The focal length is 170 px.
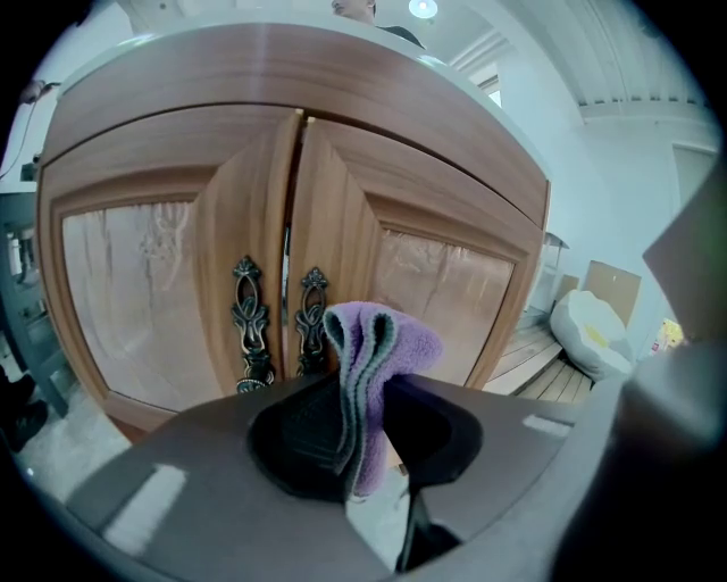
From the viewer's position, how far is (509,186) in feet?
0.385

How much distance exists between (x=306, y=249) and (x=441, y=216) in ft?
0.292

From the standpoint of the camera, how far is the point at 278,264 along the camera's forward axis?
0.082 metres

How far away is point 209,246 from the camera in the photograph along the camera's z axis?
0.227 feet

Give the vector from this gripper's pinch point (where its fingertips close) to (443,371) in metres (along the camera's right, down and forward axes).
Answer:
(0.083, 0.042, 0.063)

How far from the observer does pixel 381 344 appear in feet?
0.278

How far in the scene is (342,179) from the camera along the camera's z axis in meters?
0.079

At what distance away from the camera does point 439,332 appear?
0.147m

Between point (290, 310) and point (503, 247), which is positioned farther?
point (503, 247)

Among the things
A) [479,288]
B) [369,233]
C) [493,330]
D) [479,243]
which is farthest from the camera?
[493,330]

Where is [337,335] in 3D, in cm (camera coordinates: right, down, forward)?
(-1.3, 2.6, 8.9)

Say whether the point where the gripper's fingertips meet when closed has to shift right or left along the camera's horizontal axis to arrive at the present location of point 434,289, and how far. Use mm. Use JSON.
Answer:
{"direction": "right", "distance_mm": 48}

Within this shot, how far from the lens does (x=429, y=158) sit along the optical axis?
0.089m

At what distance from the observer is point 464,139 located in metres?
0.091

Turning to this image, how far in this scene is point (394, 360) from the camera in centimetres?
8.6

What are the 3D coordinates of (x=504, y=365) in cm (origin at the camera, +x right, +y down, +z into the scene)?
(65.0, 36.1, 61.4)

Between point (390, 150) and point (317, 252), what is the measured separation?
7.1cm

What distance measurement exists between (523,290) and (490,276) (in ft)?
0.251

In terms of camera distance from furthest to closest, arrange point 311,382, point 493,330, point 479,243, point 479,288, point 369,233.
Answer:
point 493,330, point 479,288, point 479,243, point 369,233, point 311,382

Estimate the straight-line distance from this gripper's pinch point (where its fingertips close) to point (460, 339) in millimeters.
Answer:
108

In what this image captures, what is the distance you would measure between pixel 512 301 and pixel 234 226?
10.49 inches

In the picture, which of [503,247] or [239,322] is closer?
[239,322]

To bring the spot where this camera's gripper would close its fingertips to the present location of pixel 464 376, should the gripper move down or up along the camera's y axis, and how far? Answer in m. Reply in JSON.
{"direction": "down", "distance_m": 0.067}

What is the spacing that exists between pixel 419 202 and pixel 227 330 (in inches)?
5.43

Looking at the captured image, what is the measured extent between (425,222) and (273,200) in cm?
9.0

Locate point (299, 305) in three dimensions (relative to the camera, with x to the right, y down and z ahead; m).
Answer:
(-0.035, 0.010, 0.092)

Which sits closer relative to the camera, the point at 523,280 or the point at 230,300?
the point at 230,300
